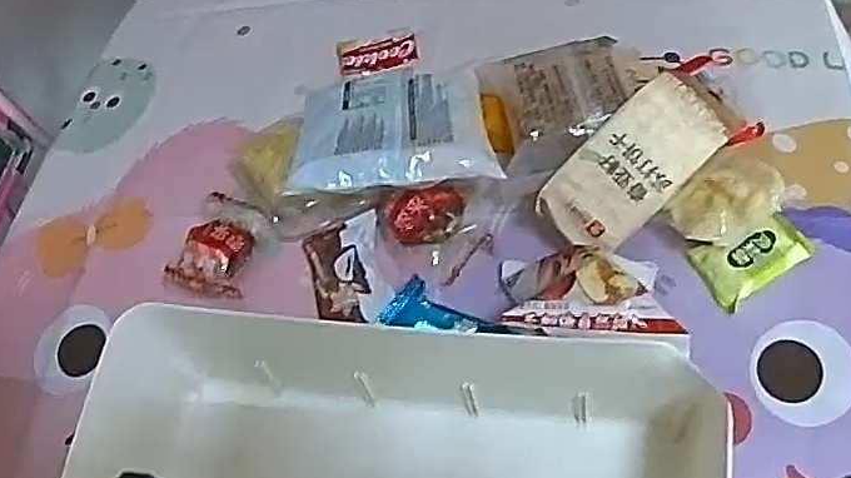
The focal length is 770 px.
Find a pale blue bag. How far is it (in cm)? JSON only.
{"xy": [389, 127], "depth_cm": 48.4}
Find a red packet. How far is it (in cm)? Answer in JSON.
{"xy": [213, 253], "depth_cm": 47.1}
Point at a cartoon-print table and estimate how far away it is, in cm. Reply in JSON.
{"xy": [821, 396], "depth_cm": 40.6}
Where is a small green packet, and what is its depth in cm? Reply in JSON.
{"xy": [750, 253], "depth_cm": 44.4}
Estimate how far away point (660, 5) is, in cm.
60.3
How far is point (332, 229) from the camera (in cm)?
49.7
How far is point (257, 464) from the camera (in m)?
0.416
